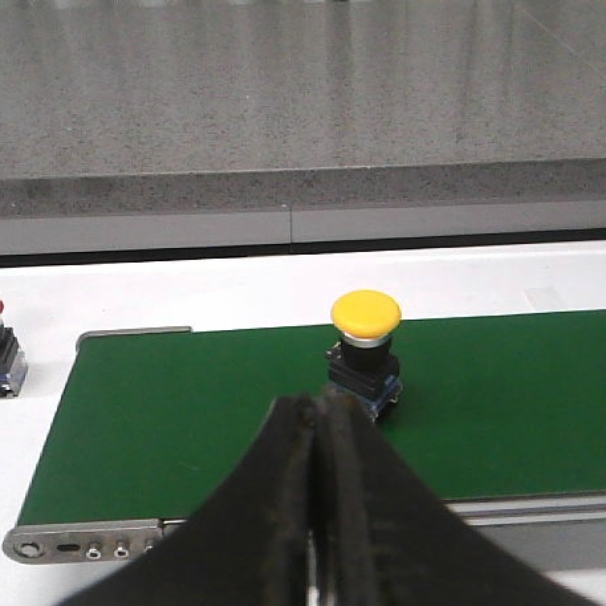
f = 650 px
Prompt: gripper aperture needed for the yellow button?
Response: 37 millimeters

